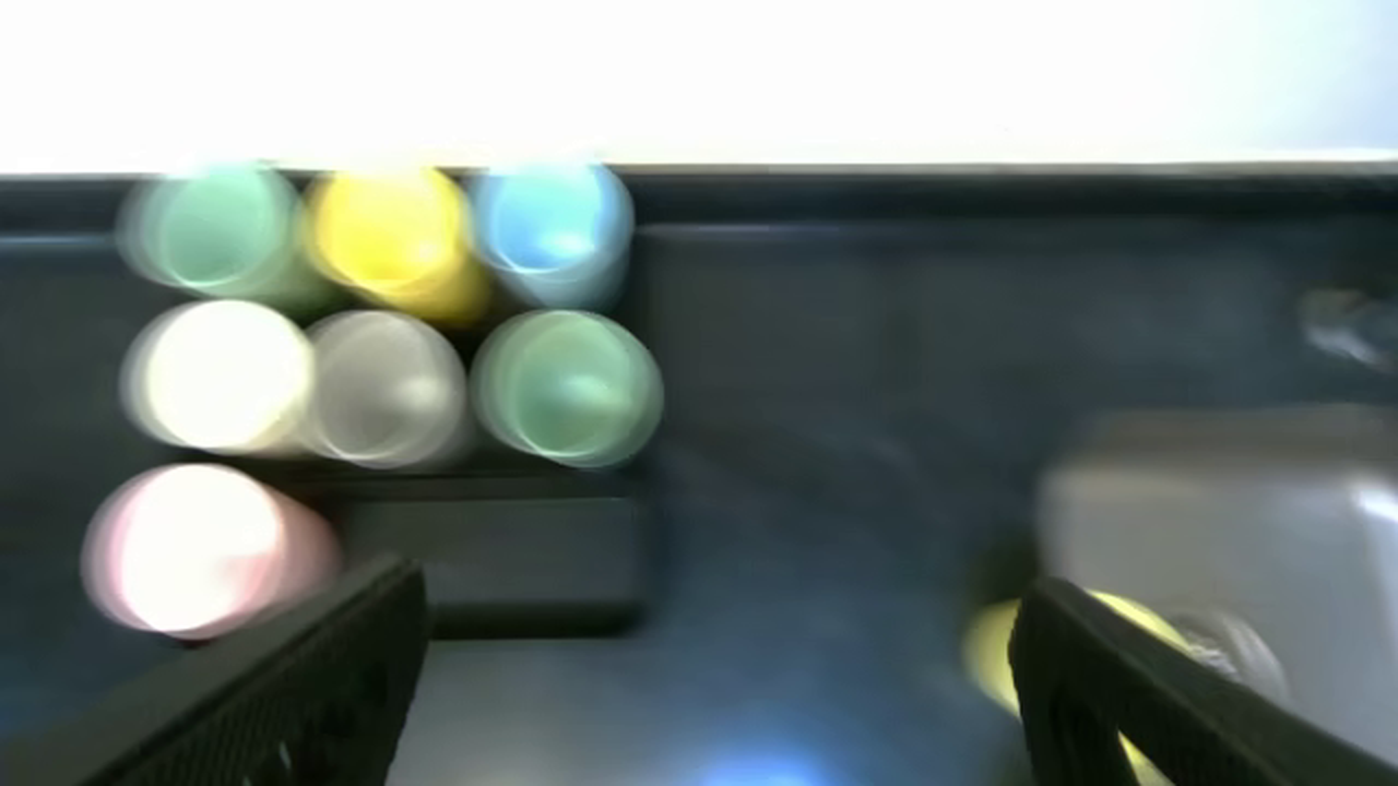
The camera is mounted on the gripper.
- the yellow cup at (389,219), width
- 0.077 m
- From where this photo was taken, how far away is the yellow cup at (389,219)?
- 0.367 m
